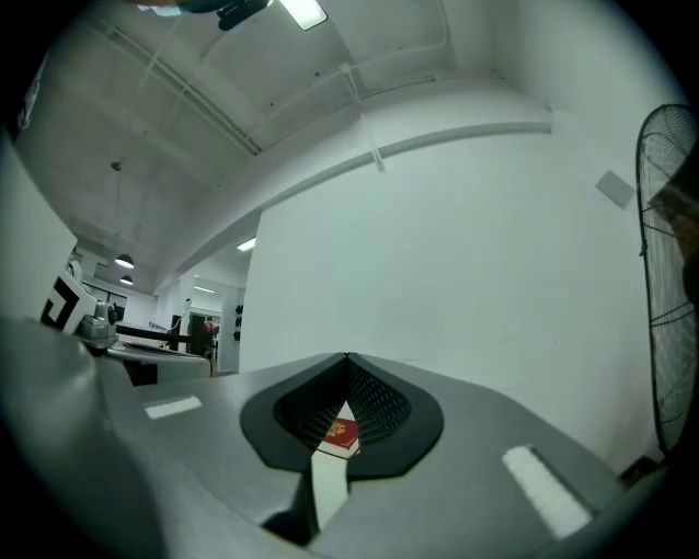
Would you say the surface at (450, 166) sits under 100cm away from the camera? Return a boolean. true
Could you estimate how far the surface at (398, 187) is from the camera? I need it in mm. 737mm
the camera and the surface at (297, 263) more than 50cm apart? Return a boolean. true
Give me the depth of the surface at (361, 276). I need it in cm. 69.5cm
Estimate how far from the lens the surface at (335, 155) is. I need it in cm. 96.5cm
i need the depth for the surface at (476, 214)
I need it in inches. 21.7in
